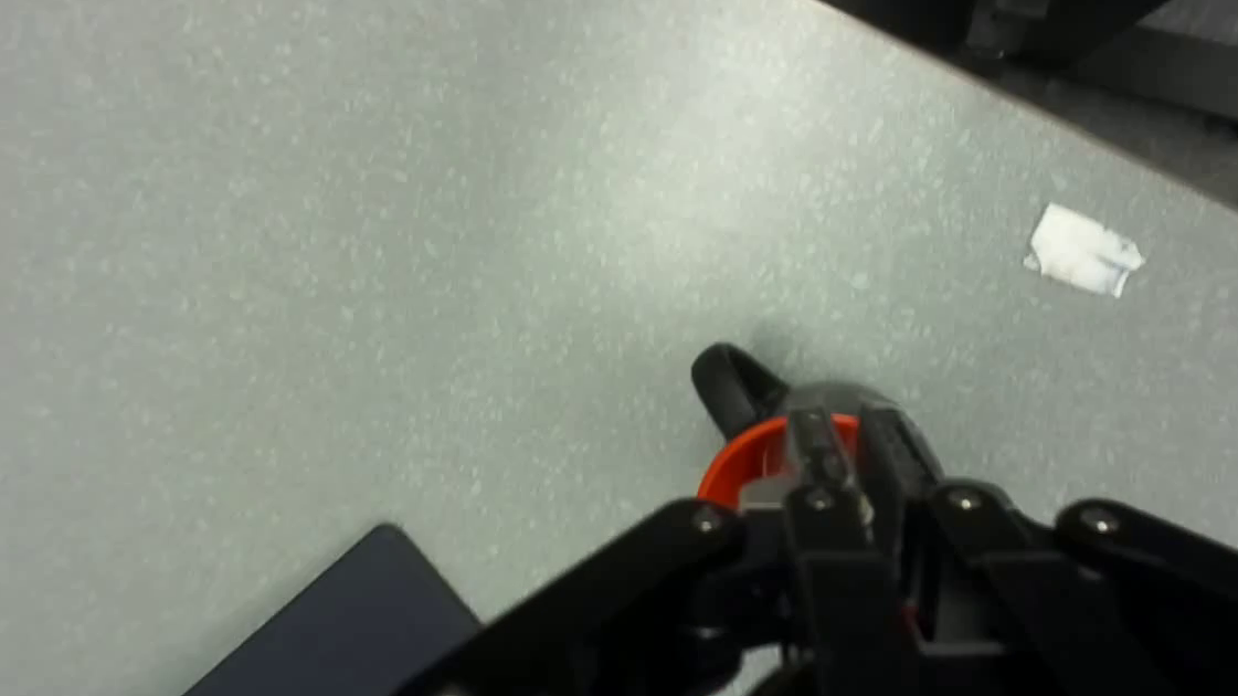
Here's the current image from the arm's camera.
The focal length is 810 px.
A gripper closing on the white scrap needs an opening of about 2.5 cm.
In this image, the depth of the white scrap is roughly 31.1 cm.
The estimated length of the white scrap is 3.8 cm.
